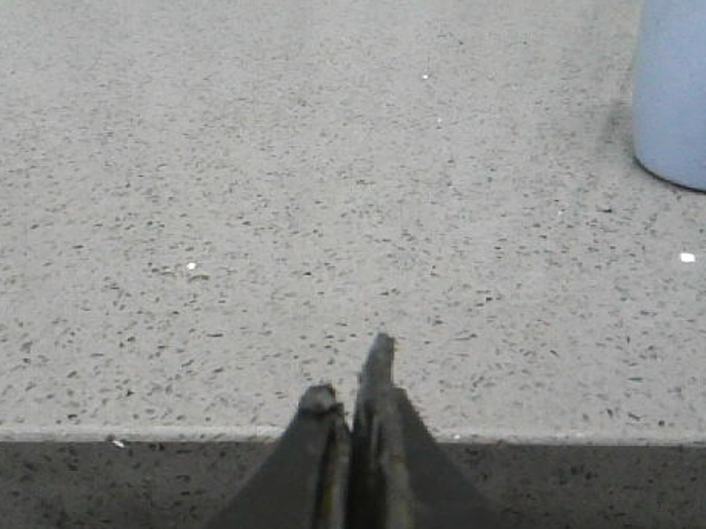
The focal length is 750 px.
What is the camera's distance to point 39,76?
0.37 metres

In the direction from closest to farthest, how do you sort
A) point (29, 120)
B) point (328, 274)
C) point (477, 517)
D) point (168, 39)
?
1. point (477, 517)
2. point (328, 274)
3. point (29, 120)
4. point (168, 39)

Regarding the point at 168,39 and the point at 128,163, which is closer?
the point at 128,163

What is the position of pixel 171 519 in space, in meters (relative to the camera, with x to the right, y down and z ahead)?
(-0.046, 0.065, 0.193)

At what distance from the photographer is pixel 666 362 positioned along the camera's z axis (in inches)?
8.03

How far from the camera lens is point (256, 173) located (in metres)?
0.29

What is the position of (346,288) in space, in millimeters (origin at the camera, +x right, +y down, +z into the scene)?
(-2, 7, 230)

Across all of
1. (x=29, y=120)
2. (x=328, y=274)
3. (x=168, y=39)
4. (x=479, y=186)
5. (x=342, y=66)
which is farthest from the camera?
(x=168, y=39)

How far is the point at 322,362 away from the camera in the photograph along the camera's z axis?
0.20 meters

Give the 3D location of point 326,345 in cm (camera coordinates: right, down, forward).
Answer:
(-0.7, 2.2, 20.8)

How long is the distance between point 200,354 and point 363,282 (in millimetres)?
56

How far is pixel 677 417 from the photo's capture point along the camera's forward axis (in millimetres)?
187

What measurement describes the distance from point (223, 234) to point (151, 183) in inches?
1.87

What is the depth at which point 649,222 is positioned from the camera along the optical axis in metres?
0.27

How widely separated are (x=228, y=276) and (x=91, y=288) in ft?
0.13

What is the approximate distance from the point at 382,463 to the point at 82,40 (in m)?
0.39

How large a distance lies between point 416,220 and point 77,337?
11.8cm

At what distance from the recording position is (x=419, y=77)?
384 mm

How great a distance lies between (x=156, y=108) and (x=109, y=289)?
14.1 cm

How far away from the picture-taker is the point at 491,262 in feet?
0.80

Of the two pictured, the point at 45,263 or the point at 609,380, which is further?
the point at 45,263

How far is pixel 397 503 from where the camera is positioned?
3.26 inches

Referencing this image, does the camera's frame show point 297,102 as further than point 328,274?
Yes
